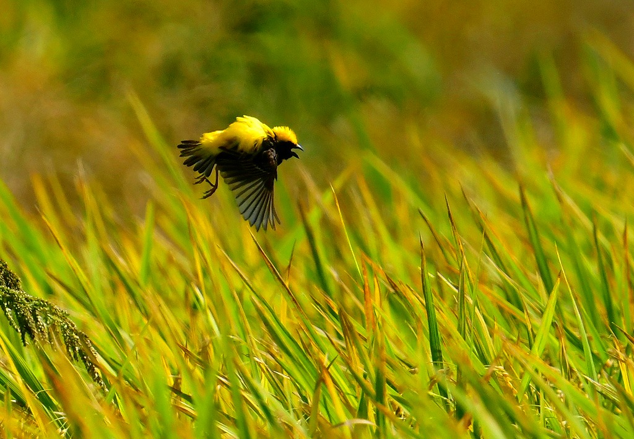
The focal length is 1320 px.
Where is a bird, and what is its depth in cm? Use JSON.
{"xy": [243, 163], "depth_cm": 107.9}
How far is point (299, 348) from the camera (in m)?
1.098
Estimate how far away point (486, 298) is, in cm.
120.8
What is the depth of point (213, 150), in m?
1.091
